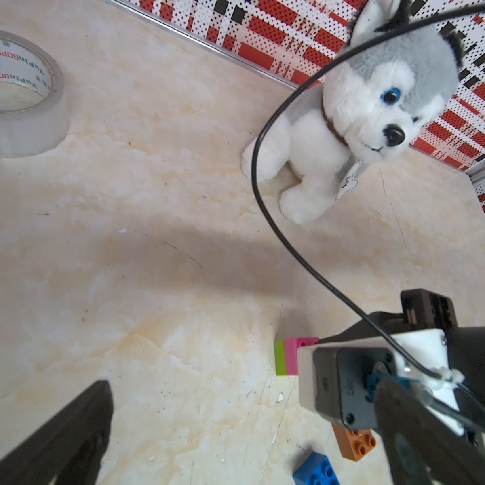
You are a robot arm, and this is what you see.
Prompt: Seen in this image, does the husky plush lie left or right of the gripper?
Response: right

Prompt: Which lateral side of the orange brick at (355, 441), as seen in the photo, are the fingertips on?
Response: left

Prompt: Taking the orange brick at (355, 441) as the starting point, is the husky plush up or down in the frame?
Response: up

